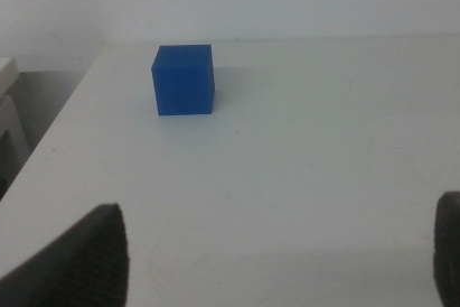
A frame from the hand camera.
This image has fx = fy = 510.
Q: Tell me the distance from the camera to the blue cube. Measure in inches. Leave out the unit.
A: 18.3
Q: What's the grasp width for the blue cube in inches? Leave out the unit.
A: 2.2
